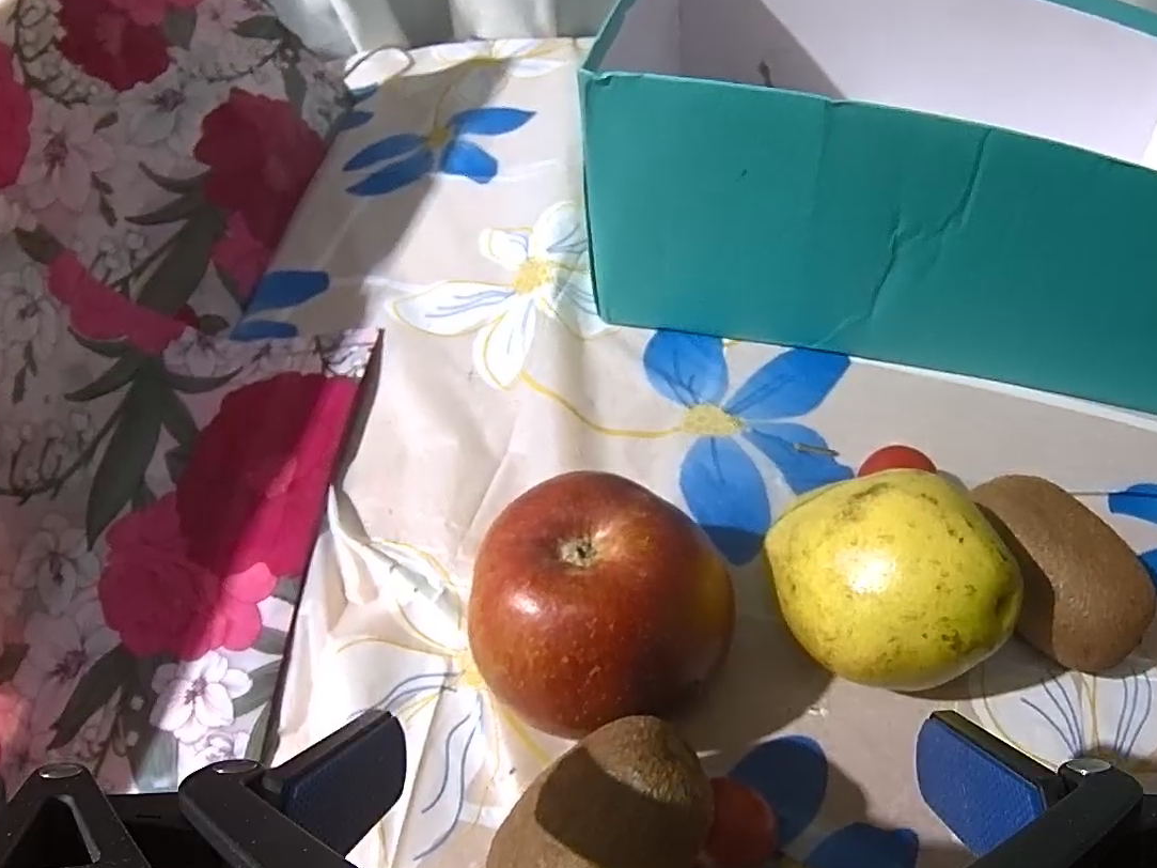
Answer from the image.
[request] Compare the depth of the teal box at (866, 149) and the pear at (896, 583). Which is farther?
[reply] The teal box is further.
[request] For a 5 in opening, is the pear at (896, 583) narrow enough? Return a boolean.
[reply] True
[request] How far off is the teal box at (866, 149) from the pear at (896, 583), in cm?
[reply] About 13.4 cm, straight-line.
